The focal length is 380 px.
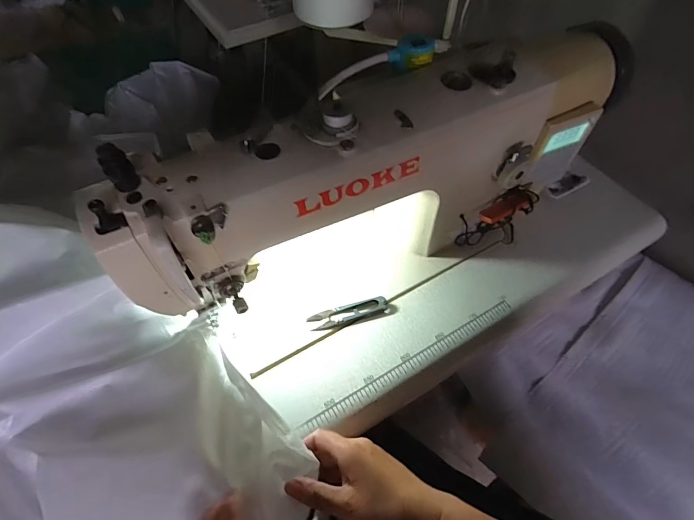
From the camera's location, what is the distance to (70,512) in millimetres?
321

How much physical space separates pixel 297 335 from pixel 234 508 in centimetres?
19.3

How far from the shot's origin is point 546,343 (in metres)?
0.65

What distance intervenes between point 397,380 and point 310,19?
26.74 inches

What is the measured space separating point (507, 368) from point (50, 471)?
0.65 meters

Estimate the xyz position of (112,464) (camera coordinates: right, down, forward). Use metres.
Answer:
(-0.214, 0.187, 0.343)

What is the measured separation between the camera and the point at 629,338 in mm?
661

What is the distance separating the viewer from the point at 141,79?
1.48 metres

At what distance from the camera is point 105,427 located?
0.36 metres

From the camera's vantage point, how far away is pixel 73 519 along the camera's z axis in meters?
0.32

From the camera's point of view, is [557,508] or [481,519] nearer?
[481,519]

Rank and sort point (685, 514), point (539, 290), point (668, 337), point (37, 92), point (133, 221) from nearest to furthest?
point (133, 221), point (539, 290), point (685, 514), point (668, 337), point (37, 92)

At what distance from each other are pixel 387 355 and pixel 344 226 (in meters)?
0.21

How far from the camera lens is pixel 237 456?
35.5cm

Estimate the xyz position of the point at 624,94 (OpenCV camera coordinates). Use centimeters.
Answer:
(67.3, -40.3, 91.2)

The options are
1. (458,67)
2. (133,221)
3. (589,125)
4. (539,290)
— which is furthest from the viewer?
(539,290)

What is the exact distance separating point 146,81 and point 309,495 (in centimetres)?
166.2

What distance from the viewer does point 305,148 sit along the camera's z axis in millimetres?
314

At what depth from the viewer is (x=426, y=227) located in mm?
472

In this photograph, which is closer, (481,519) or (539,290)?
(481,519)

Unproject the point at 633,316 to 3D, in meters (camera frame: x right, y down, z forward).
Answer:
(0.521, 0.103, 0.681)

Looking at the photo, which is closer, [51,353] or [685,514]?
[51,353]

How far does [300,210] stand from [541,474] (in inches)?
24.91
